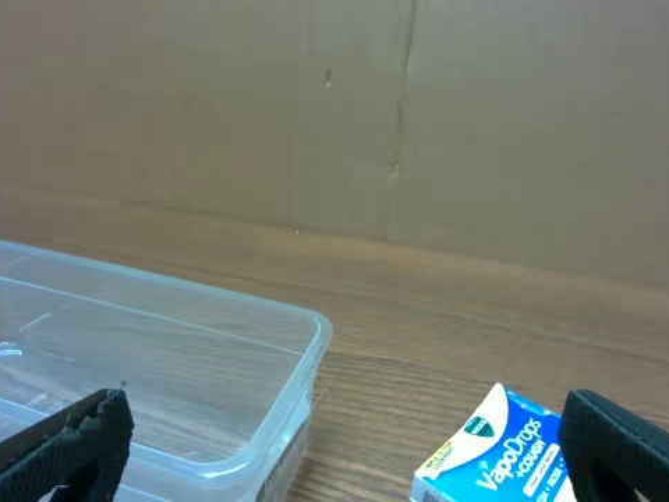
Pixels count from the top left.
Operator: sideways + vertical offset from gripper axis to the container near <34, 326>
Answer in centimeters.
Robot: left: 26.0 centimeters, down: 14.7 centimeters
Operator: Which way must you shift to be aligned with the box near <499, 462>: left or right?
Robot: right
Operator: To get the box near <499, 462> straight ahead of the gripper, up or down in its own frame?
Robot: down
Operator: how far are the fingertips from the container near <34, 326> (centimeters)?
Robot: about 38.6 centimeters
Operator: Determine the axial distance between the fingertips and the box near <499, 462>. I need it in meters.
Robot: about 0.125 meters
